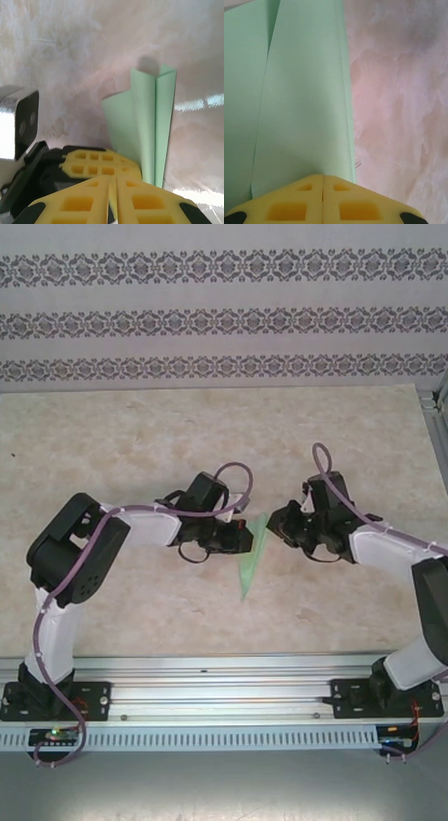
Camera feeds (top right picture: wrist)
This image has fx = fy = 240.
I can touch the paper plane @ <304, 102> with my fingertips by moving 0.7 cm left, 3.2 cm up and 1.0 cm forward.
